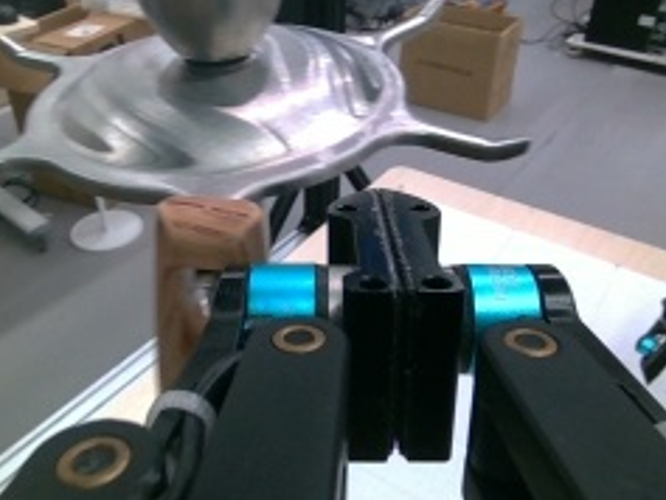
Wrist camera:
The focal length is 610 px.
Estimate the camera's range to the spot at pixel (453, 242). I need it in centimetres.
75.4 centimetres

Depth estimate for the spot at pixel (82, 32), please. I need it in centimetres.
169.7 centimetres

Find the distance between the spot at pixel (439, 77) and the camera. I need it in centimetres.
246.0 centimetres

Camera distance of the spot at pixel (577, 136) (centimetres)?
236.2 centimetres

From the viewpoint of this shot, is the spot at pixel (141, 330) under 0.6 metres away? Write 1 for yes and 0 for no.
0

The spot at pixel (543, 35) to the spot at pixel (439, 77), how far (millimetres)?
1219 millimetres

